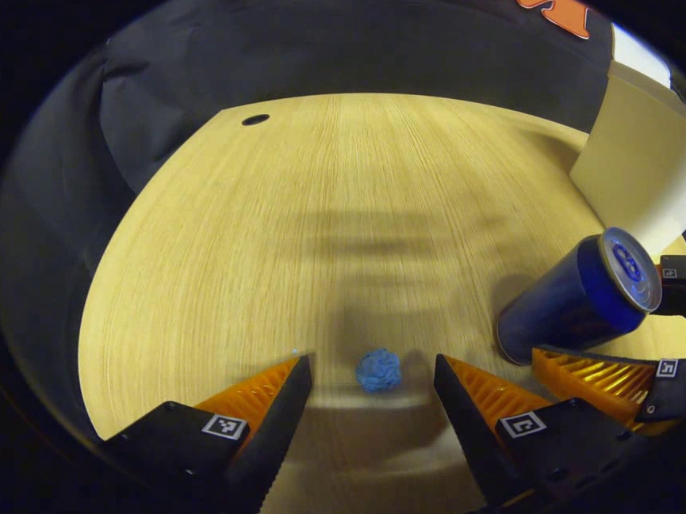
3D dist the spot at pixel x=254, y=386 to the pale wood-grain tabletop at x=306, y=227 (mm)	152
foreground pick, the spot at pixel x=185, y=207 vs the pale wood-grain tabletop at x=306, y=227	pale wood-grain tabletop at x=306, y=227
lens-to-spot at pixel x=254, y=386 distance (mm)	98
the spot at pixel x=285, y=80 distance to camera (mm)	365
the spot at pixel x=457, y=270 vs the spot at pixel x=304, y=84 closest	spot at pixel x=457, y=270
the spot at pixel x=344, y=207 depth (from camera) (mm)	227
